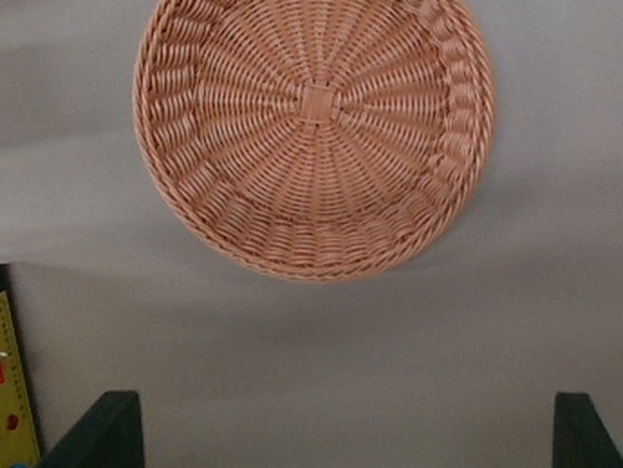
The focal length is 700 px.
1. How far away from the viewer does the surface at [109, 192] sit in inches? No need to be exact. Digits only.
26
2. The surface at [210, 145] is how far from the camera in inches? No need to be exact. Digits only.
25
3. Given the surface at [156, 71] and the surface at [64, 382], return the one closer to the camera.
surface at [156, 71]
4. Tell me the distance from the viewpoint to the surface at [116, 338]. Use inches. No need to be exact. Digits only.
28
